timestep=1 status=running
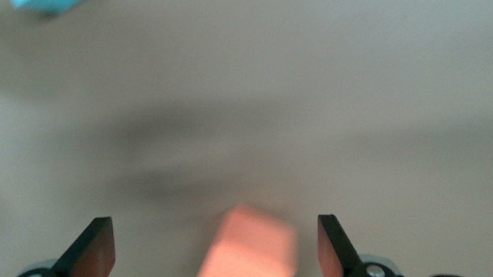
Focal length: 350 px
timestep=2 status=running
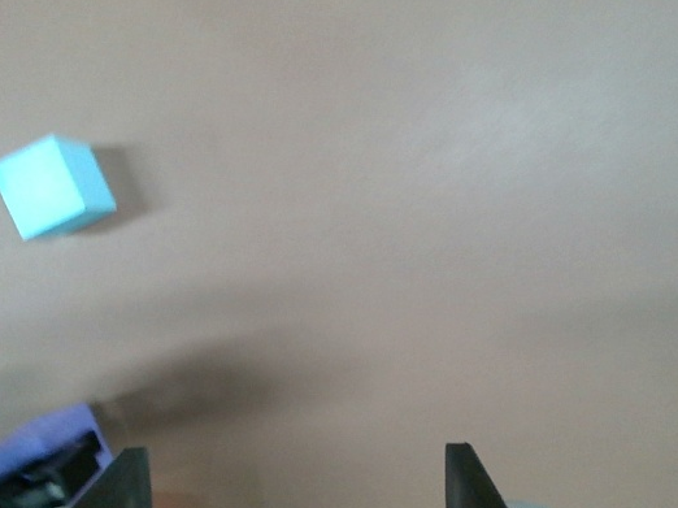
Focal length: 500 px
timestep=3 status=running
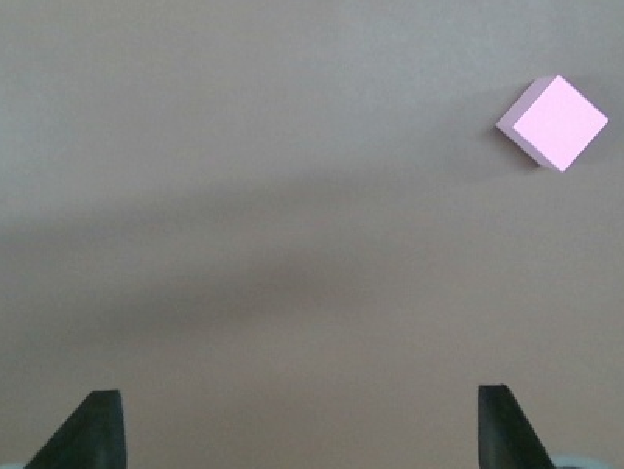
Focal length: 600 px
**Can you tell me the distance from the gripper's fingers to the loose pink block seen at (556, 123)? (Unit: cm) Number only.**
41.1

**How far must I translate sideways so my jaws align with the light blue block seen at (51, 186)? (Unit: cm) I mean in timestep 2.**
20.4 left

